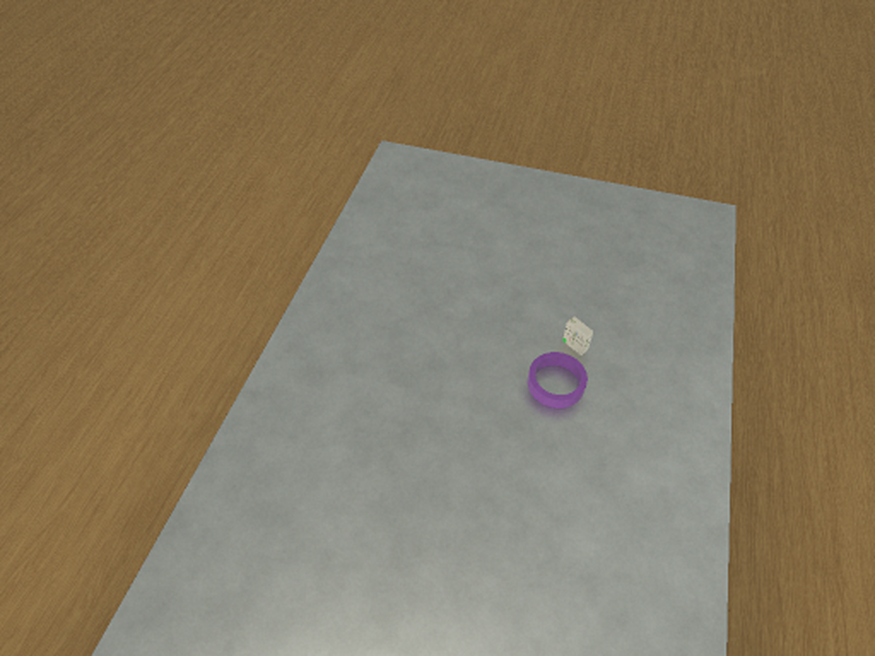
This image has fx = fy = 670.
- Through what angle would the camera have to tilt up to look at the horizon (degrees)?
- approx. 52 deg
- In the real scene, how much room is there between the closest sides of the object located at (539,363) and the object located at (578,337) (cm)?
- approx. 2.7 cm
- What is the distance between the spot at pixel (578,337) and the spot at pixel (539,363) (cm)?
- approx. 8.3 cm
